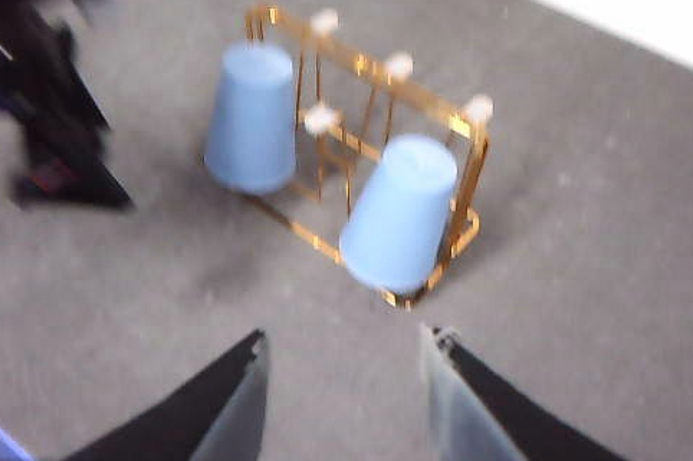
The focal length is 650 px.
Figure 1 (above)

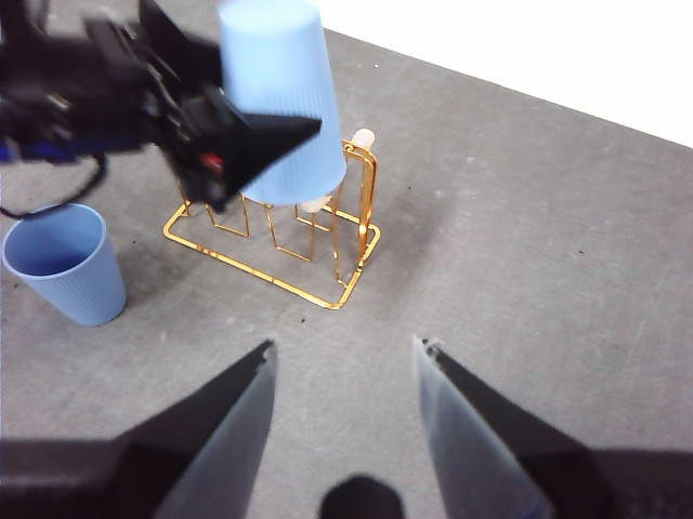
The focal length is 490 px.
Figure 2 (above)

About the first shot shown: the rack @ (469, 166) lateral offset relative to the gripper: 0.088m right
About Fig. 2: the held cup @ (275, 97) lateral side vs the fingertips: left
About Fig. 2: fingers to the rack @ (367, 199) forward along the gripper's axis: 0.325m
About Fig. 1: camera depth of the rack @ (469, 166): 0.506m
